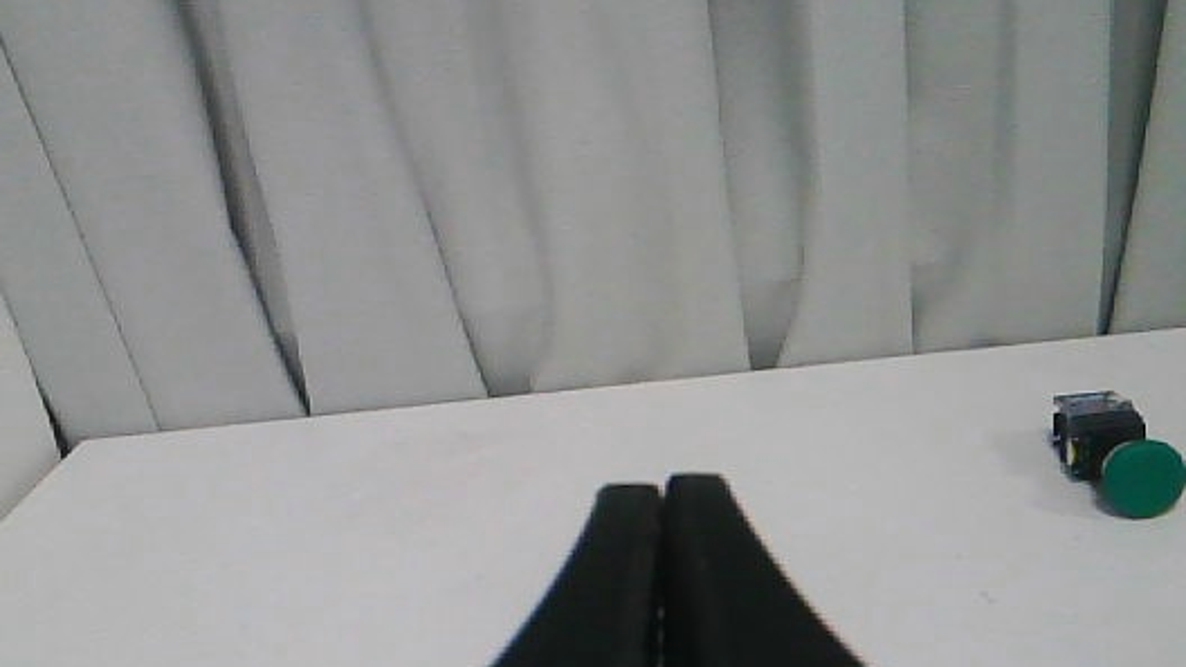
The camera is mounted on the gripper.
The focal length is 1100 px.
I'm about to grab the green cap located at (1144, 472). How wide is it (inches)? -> About 1.4 inches across.
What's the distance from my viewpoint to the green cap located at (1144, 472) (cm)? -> The green cap located at (1144, 472) sits about 50.4 centimeters away.
